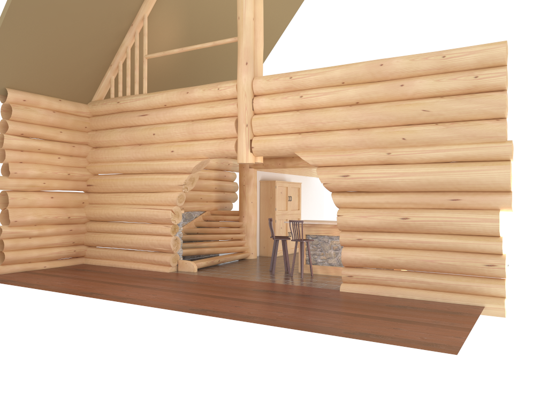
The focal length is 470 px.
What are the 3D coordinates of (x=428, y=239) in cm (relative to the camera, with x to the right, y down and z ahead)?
(278, 61, 855)

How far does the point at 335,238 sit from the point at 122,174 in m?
5.92

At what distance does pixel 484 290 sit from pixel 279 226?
7.92 meters

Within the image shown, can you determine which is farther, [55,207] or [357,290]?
[55,207]

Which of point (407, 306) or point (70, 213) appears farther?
point (70, 213)

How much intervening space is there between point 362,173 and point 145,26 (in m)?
7.14

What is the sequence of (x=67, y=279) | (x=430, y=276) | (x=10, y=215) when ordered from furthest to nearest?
(x=10, y=215), (x=67, y=279), (x=430, y=276)

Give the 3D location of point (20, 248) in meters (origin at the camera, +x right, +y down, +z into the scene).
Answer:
(-6.16, 1.03, 11.51)

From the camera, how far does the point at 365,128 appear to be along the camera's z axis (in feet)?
30.5

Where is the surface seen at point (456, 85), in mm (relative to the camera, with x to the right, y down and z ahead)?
(3222, -2109, 8367)

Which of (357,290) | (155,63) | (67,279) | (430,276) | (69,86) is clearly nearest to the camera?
(430,276)

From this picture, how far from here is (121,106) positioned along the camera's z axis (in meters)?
12.5

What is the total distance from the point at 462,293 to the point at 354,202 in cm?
257

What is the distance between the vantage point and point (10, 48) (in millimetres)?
10596

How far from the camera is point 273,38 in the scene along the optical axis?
16785mm

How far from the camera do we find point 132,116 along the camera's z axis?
12259mm

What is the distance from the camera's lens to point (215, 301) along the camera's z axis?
8280mm

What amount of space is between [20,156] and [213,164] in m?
5.44

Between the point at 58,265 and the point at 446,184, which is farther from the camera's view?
the point at 58,265

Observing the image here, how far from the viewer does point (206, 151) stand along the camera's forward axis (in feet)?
36.2

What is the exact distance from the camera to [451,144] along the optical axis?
8.44m

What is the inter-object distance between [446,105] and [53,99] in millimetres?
9516

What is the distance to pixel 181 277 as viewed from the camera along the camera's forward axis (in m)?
10.9
